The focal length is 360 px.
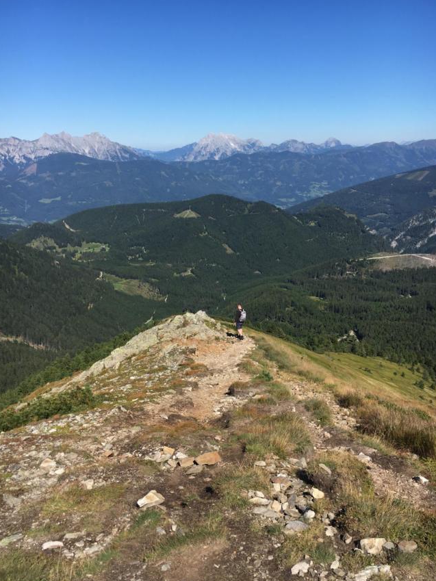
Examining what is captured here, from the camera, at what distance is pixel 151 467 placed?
15.9 metres

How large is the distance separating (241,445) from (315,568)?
26.8 ft

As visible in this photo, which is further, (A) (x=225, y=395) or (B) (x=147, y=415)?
(A) (x=225, y=395)

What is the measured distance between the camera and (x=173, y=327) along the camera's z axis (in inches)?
2106

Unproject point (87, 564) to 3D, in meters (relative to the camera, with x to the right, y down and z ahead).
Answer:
(-3.74, 7.94, 10.31)

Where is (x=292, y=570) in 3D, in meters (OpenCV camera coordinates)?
(2.05, 7.76, 9.91)

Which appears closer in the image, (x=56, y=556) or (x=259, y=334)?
(x=56, y=556)

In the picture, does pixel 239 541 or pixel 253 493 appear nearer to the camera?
pixel 239 541

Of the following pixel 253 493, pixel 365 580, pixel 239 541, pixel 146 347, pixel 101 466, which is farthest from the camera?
pixel 146 347

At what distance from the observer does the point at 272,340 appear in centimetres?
6200

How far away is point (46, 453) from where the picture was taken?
17405mm

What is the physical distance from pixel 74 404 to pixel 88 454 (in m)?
9.05

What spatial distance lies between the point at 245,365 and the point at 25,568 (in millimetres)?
25942

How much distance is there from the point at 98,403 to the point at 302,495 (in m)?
16.7

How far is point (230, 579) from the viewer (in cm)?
967

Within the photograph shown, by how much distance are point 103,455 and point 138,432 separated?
111 inches

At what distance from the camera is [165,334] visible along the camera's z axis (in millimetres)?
50398

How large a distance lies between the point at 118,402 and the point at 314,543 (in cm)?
1794

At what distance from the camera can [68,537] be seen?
1150 cm

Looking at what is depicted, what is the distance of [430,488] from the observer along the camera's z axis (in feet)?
46.7

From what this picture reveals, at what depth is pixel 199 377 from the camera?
32.3 meters

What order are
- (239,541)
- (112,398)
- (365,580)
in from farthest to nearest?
(112,398), (239,541), (365,580)

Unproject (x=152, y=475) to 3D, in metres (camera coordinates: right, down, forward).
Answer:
(-2.75, 7.89, 15.23)
